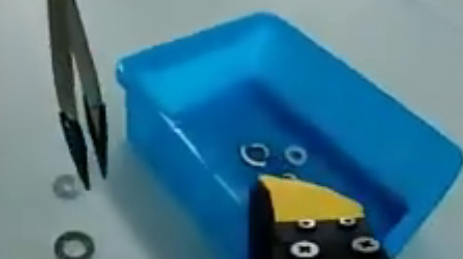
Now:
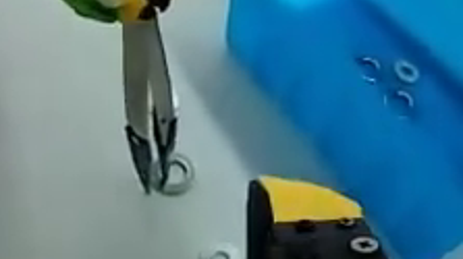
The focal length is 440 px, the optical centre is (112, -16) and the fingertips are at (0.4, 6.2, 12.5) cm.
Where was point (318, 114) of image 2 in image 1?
[205, 199]
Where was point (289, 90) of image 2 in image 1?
[179, 178]
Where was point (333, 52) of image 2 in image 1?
[223, 144]
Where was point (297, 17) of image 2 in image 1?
[189, 115]
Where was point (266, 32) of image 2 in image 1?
[159, 129]
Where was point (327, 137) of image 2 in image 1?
[211, 219]
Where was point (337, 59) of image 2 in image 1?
[227, 149]
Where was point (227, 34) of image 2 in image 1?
[127, 130]
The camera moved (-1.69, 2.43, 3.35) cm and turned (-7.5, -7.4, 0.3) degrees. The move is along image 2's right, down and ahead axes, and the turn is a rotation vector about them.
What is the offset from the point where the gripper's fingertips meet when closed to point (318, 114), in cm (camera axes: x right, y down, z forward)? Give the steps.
Match in image 1: (205, 199)
Lens distortion: too large to triangulate
Depth by eye: about 15.8 cm
Right of the camera: about 8.3 cm
Down from the camera: about 5.3 cm
Offset = (right, down, depth) - fingertips = (8.3, 5.3, 15.8) - (0.4, 6.2, 12.5) = (7.9, -0.9, 3.3) cm
Would closing now pinch that exact spot? no
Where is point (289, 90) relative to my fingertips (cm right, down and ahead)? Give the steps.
Match in image 1: (179, 178)
Lens distortion: too large to triangulate
Depth by eye: about 17.6 cm
Right of the camera: about 7.7 cm
Down from the camera: about 4.6 cm
Offset = (right, down, depth) - fingertips = (7.7, 4.6, 17.6) - (0.4, 6.2, 12.5) = (7.3, -1.6, 5.1) cm
Would closing now pinch that exact spot? no
